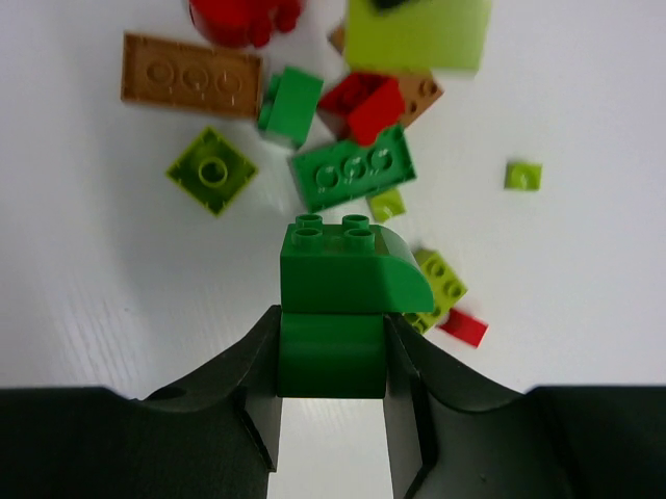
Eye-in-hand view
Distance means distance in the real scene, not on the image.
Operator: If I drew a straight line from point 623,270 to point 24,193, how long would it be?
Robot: ~361 millimetres
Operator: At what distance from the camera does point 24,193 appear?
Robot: ~192 millimetres
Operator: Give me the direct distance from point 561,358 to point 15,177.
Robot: ~334 millimetres
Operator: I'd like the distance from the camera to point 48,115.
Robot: ~191 millimetres
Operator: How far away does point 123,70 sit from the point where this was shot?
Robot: ~188 millimetres
